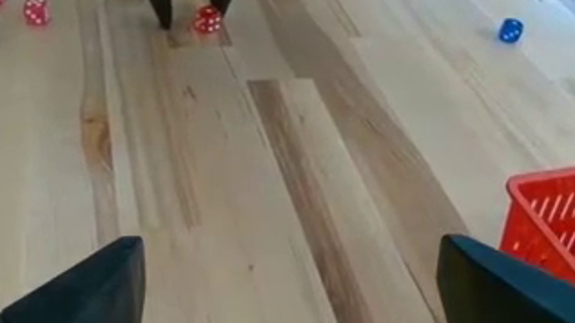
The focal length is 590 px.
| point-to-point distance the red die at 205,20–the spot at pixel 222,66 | 44 mm. |
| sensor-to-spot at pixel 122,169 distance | 299 mm. |
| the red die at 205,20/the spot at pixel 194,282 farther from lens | The red die at 205,20. |
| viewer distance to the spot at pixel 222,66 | 381 mm. |
